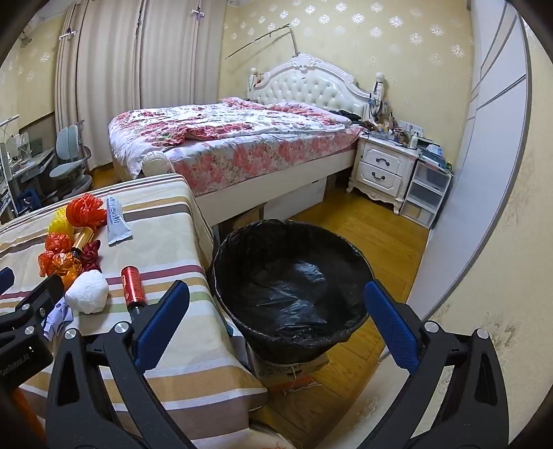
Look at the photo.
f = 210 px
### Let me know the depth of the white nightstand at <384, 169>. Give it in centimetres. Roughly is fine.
157 cm.

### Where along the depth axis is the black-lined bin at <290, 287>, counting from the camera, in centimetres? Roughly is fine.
44 cm.

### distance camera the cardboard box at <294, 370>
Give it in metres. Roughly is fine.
0.41 m.

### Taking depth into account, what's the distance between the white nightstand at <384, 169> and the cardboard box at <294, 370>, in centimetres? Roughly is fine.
163 cm.

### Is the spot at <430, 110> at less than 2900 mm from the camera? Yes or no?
Yes.

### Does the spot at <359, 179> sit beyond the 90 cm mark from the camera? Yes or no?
Yes.

